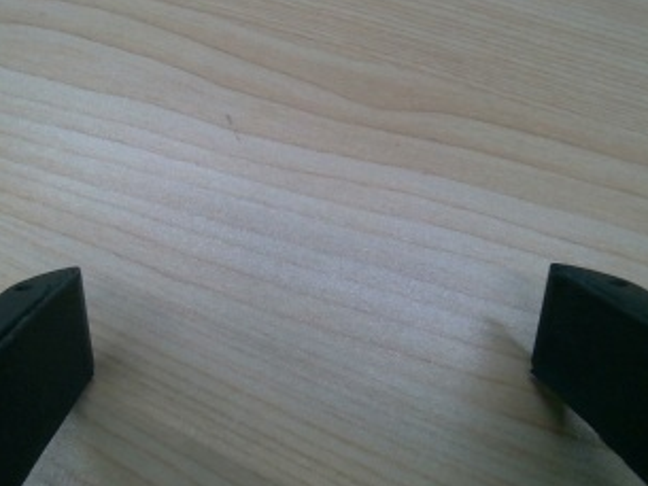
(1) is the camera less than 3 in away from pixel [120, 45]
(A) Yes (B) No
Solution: (B)
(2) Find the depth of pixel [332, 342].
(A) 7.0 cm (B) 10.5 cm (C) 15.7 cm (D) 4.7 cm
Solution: (B)
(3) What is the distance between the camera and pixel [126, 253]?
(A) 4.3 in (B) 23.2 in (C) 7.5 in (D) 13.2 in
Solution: (A)
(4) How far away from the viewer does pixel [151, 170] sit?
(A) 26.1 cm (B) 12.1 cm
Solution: (B)
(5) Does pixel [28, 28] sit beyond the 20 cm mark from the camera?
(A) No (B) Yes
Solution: (A)
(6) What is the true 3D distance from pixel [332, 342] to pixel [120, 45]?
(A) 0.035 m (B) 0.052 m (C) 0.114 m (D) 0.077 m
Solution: (C)
